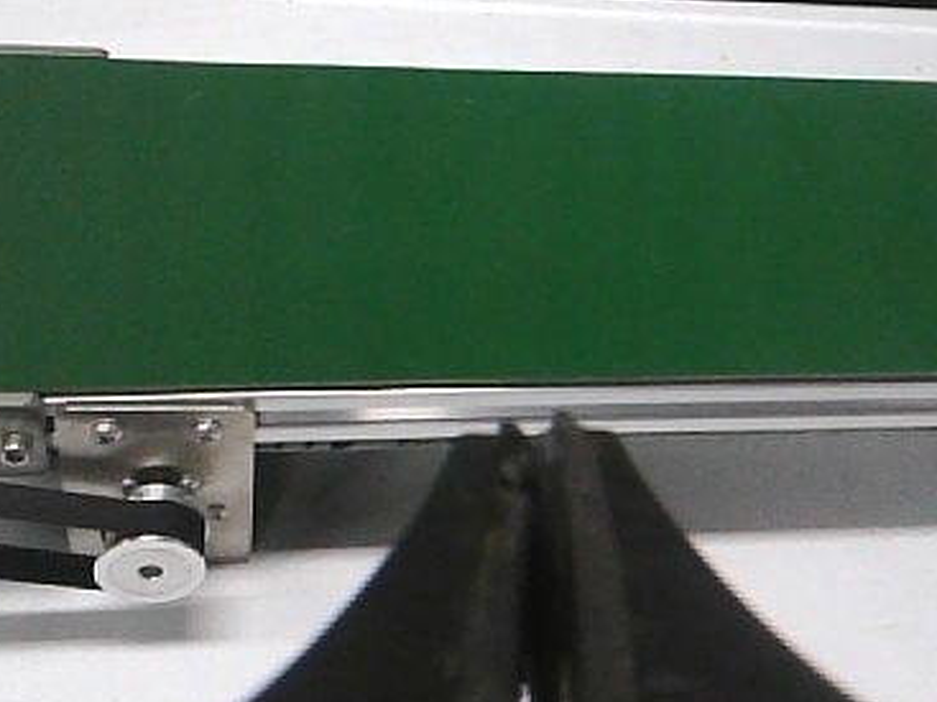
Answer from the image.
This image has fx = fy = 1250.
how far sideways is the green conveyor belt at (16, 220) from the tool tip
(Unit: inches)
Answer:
5.7 inches to the left, approximately.
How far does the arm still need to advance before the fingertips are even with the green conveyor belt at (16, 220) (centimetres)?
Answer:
Around 24.8 centimetres forward.
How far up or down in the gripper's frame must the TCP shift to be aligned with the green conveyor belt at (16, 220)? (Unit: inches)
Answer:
The gripper should go 2.1 inches down.
